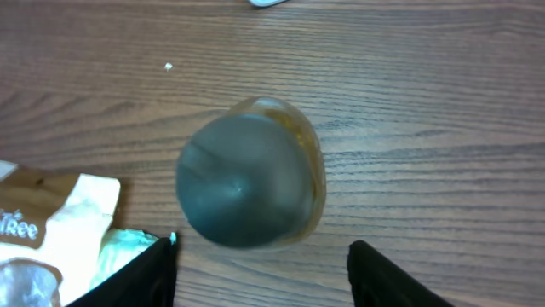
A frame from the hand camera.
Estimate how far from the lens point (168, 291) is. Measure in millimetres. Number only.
87
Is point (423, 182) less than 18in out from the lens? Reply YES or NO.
YES
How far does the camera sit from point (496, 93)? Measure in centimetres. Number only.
20.8
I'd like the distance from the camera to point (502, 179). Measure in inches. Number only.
7.9
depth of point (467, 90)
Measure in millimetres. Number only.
210
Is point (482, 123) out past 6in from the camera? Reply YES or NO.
YES
